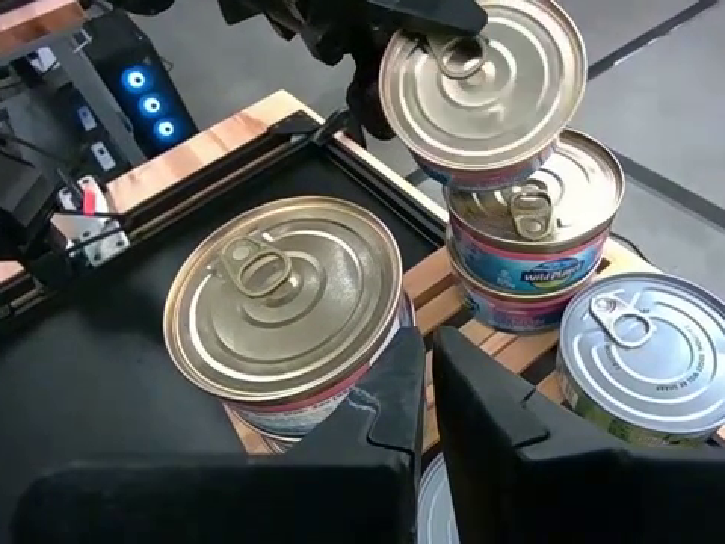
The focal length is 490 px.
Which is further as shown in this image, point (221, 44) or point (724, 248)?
point (221, 44)

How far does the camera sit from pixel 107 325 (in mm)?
587

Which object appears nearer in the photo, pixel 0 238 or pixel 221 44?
pixel 0 238

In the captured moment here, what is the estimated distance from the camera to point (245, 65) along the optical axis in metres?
2.693

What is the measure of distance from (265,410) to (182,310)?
0.159 ft

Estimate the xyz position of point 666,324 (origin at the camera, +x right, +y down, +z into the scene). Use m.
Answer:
(0.149, 0.026, 0.232)

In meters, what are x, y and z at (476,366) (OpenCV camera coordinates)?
(0.019, 0.016, 0.083)

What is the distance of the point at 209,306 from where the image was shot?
18.1cm

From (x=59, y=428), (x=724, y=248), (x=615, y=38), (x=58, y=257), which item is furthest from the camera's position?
(x=615, y=38)

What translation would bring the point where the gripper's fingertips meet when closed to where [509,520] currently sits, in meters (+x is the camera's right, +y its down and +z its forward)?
(0.002, 0.013, -0.049)

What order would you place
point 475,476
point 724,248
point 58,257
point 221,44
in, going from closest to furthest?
point 475,476 → point 58,257 → point 724,248 → point 221,44

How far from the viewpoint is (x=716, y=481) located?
0.033 meters

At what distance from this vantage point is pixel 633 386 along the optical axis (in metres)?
0.218

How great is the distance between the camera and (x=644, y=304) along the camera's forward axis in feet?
0.784

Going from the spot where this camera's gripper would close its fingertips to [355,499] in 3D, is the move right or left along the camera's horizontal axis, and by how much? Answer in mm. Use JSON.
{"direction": "left", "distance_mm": 17}

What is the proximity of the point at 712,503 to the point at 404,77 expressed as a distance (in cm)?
20.6

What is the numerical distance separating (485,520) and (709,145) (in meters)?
2.240

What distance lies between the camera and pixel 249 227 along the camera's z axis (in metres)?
0.201

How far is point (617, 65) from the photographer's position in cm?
221.8

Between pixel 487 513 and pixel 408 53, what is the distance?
196 millimetres

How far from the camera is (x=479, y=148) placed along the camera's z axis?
0.647 ft

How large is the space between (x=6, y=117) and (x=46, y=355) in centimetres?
248.3

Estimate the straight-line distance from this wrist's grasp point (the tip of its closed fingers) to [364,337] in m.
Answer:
0.053

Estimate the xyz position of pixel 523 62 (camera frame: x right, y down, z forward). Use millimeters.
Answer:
(67, -87, 199)

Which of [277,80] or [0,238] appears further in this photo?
[277,80]

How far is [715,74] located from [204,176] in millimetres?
2328

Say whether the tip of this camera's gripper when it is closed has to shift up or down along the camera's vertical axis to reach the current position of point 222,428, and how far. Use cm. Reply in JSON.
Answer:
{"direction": "down", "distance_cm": 13.1}
